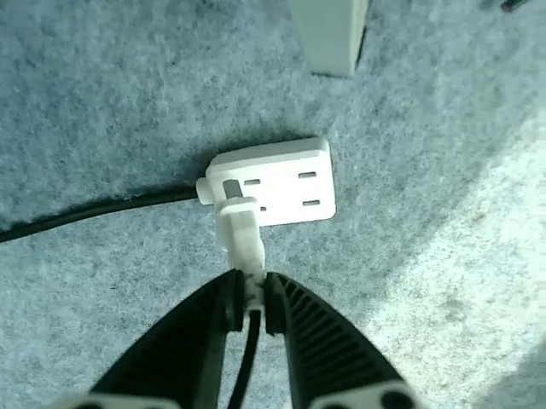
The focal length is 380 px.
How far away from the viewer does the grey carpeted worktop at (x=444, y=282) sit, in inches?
7.3 inches
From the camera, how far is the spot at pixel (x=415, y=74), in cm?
14.4 centimetres
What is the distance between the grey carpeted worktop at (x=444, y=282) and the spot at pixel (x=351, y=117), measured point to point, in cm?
9.4 centimetres
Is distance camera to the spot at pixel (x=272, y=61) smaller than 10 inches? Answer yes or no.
Yes
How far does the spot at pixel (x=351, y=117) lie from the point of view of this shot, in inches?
6.0 inches
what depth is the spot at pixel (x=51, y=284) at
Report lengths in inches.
7.7 inches
